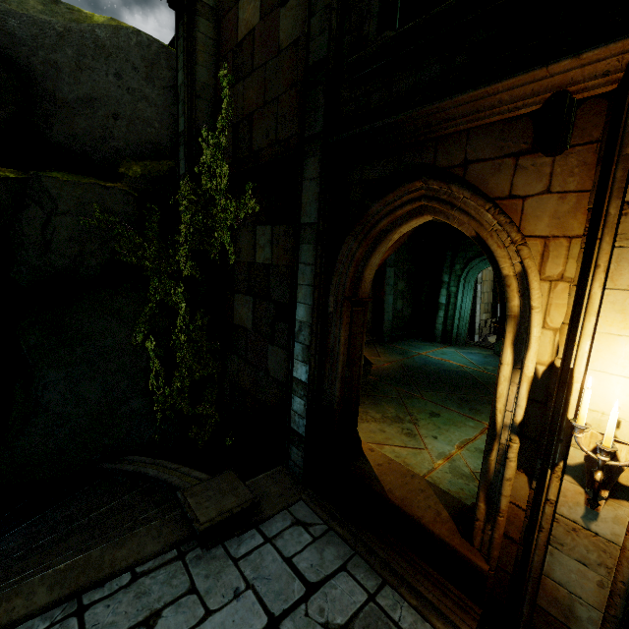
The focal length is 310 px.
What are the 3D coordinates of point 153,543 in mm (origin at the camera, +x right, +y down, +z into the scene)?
(-2158, 3068, 4223)

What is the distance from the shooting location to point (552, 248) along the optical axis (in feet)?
9.13

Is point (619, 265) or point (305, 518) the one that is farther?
point (305, 518)

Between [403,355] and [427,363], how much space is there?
1104 millimetres

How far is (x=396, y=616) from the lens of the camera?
11.7 feet

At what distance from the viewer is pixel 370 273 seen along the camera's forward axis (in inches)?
185

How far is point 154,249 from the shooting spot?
8469mm

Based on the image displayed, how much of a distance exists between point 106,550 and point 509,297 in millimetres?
5700

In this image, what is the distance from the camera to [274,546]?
4312mm

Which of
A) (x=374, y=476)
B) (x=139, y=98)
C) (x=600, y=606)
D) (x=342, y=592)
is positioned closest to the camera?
(x=600, y=606)

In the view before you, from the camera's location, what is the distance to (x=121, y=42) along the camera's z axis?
27.6 ft

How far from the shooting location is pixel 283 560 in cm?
413

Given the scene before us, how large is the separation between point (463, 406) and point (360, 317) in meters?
5.49

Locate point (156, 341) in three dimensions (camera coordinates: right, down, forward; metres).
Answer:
(-4.01, 0.69, 7.99)

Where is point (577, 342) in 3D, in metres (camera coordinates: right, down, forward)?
(2.18, 0.23, 2.61)

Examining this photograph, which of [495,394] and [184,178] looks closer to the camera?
[495,394]

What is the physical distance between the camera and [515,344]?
308 centimetres

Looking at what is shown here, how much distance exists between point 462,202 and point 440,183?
0.33 metres

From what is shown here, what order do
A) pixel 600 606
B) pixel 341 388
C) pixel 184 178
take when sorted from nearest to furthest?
1. pixel 600 606
2. pixel 341 388
3. pixel 184 178

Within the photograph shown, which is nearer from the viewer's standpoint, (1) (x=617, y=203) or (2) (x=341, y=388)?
(1) (x=617, y=203)

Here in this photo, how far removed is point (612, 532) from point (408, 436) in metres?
4.49

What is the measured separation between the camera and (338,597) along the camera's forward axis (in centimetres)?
373

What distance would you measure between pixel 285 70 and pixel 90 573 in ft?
25.8
